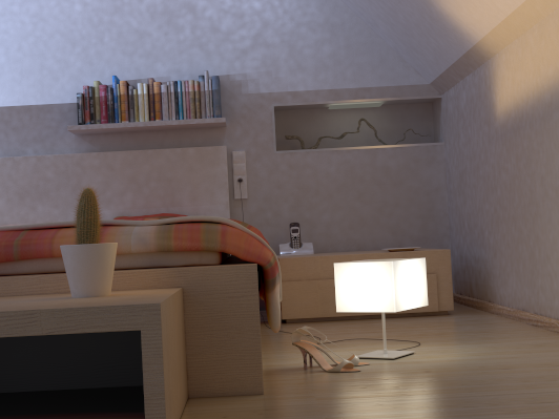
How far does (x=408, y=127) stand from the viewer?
19.5 ft

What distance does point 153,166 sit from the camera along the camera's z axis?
18.0ft

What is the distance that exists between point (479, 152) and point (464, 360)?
1998 mm

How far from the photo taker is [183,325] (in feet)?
8.25

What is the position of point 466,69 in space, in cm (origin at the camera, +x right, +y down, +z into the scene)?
(98, -73, 493)

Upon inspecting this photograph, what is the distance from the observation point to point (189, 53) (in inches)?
221

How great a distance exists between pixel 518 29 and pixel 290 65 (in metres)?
1.90

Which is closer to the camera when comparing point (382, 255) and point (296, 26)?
point (382, 255)

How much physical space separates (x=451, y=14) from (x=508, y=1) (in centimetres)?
61

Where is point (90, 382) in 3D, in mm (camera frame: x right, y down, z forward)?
(-499, 459, 2445)

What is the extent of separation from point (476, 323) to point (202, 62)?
2412mm

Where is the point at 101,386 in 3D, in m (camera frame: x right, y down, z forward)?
(-0.47, 0.47, 2.45)

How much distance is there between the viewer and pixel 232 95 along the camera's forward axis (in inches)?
221

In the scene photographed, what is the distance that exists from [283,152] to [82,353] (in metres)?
3.29

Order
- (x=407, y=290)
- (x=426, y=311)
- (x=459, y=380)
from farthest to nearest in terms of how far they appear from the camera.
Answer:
(x=426, y=311) → (x=407, y=290) → (x=459, y=380)

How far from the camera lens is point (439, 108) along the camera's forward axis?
5733 millimetres

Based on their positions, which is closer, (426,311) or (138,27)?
(426,311)

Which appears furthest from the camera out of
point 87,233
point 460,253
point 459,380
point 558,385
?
point 460,253

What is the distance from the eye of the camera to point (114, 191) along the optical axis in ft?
18.0

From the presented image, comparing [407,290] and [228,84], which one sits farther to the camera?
[228,84]

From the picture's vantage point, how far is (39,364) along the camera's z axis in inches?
96.1

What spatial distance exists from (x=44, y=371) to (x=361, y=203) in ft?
11.2

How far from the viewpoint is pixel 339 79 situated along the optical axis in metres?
5.64
